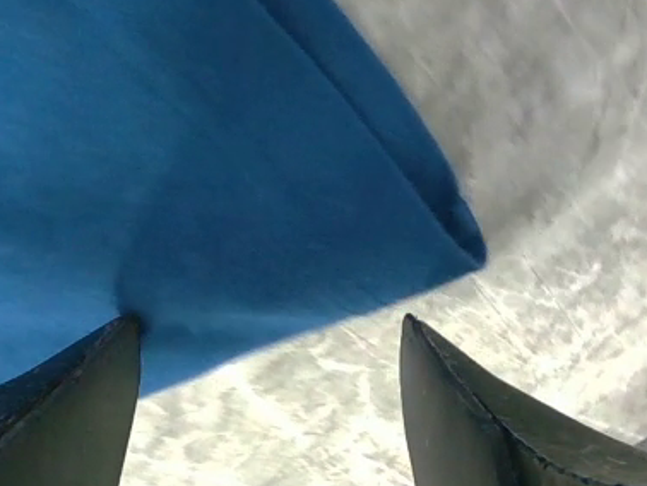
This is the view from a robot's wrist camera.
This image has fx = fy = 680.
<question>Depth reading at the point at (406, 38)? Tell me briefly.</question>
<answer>0.118 meters, roughly.</answer>
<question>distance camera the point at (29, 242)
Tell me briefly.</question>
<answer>About 0.141 meters from the camera.</answer>
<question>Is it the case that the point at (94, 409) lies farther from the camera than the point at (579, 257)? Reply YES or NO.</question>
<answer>NO</answer>
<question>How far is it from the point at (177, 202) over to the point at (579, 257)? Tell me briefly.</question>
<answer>Around 0.088 meters.</answer>
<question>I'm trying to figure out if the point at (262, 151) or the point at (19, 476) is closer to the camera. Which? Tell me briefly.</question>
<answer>It looks like the point at (19, 476) is nearer.</answer>
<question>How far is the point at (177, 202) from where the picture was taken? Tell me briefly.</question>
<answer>It's about 0.137 meters away.</answer>
